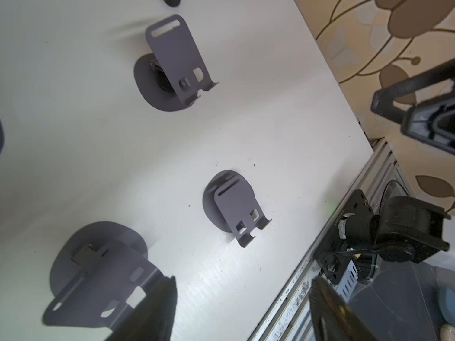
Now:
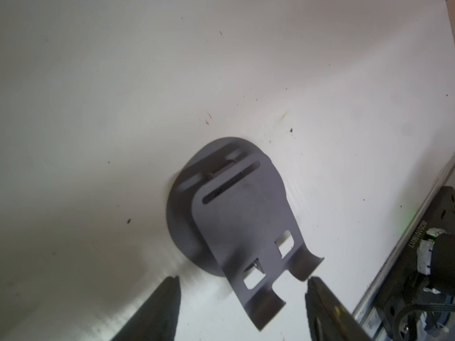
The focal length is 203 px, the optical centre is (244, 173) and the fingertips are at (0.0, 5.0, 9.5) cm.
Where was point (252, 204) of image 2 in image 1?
[238, 197]
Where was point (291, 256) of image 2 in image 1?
[258, 221]
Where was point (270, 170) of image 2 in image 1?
[245, 182]
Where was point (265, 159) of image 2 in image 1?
[242, 177]
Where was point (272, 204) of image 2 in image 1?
[247, 197]
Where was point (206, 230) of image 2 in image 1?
[220, 207]
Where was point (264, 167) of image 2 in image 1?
[241, 181]
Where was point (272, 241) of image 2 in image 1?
[248, 213]
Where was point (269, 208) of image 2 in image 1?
[246, 199]
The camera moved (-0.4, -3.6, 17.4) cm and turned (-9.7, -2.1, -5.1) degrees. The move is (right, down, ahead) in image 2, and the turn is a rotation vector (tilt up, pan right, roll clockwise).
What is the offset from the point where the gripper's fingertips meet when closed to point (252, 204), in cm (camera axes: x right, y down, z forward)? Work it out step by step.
In image 1: (238, 197)
Lens distortion: small
Without the rotation = (238, 197) rotated by (9.7, 2.1, 5.1) degrees = (245, 162)
Parallax in y = 162 - 204 = -42 px
Pixels from centre = 162 - 173 = -11 px
Depth = (focal length * move down - pixels from centre * move ahead) / parallax = (203 * (-3.6) - (-11) * 17.4) / (-42) = (-730.8 - (-191.4)) / (-42) = -539.4 / (-42) = 12.8 cm
Right of the camera = (x - centre x) * depth / focal length = (252 - 244) * 12.8 / 203 = 0.5 cm
Down from the camera = (y - centre y) * depth / focal length = (204 - 173) * 12.8 / 203 = 2.0 cm
Offset = (right, down, depth) - fingertips = (0.5, 2.0, 12.8) - (0.0, 5.0, 9.5) = (0.5, -3.0, 3.3) cm
Is that point where the fingertips would close? no
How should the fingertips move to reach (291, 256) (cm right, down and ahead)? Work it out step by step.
In image 1: (258, 221)
Lens distortion: small
Without the rotation = (258, 221) rotated by (9.7, 2.1, 5.1) degrees = (262, 187)
Parallax in y = 187 - 256 = -69 px
Pixels from centre = 187 - 173 = 14 px
Depth = (focal length * move down - pixels from centre * move ahead) / parallax = (203 * (-3.6) - 14 * 17.4) / (-69) = (-730.8 - 243.6) / (-69) = -974.4 / (-69) = 14.1 cm
Right of the camera: about 3.3 cm
Down from the camera: about 5.5 cm
Offset = (right, down, depth) - fingertips = (3.3, 5.5, 14.1) - (0.0, 5.0, 9.5) = (3.3, 0.5, 4.6) cm
Is that point where the fingertips would close? no
